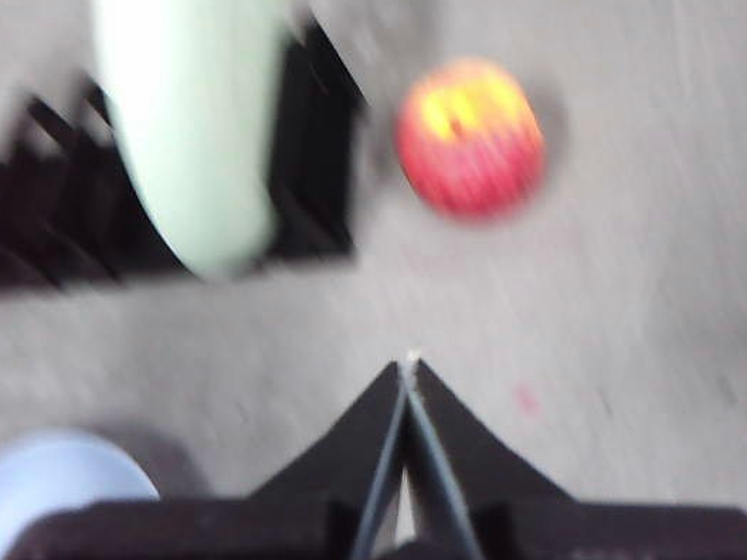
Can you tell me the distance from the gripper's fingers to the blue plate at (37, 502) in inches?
approximately 13.4 inches
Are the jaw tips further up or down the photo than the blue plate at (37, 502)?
up
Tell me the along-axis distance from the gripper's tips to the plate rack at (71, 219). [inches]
approximately 10.4 inches
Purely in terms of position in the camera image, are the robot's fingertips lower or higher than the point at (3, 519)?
higher
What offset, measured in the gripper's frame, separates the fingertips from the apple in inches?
right by 1.2 inches, then up by 0.4 inches, then forward by 8.1 inches
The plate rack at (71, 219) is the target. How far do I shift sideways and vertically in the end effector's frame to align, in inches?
left by 8.2 inches, then down by 2.0 inches
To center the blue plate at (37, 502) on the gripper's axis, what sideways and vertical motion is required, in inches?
left by 8.4 inches, then down by 7.7 inches
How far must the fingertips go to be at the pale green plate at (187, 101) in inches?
approximately 6.6 inches
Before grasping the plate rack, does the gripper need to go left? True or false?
true
